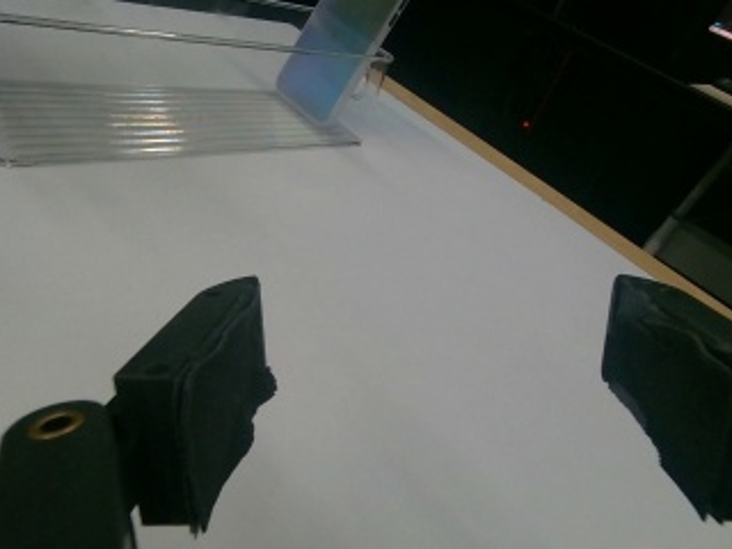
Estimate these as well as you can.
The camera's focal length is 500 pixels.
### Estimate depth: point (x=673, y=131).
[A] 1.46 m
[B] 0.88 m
A

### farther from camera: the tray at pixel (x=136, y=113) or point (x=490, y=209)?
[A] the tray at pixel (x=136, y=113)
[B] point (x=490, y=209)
B

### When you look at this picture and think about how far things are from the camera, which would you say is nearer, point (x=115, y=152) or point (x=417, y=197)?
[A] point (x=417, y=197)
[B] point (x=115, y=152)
B

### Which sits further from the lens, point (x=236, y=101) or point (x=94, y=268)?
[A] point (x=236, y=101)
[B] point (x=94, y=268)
A

